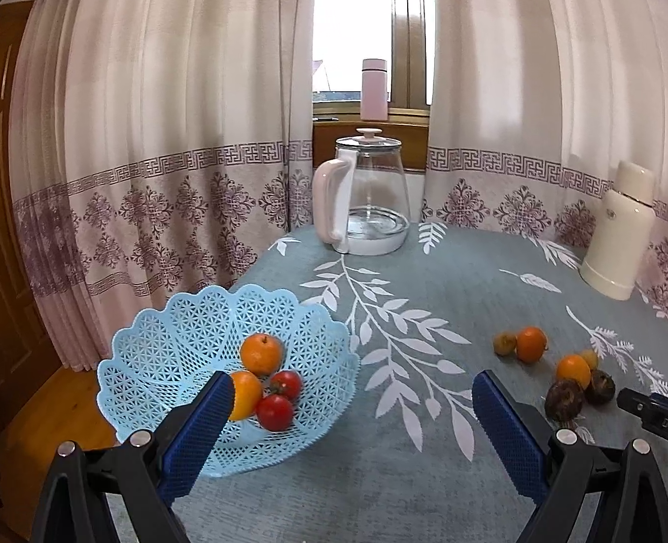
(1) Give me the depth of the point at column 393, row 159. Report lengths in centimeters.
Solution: I'd estimate 46.5 centimeters.
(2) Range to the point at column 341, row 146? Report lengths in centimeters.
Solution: Roughly 45.8 centimeters from the viewpoint.
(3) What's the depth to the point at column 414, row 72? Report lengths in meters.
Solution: Depth: 0.672 meters.
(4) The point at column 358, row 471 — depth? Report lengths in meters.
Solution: It's about 0.185 meters away.
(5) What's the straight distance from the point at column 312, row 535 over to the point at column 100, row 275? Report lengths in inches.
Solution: I'd say 47.1 inches.
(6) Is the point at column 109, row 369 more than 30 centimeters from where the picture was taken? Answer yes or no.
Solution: No.
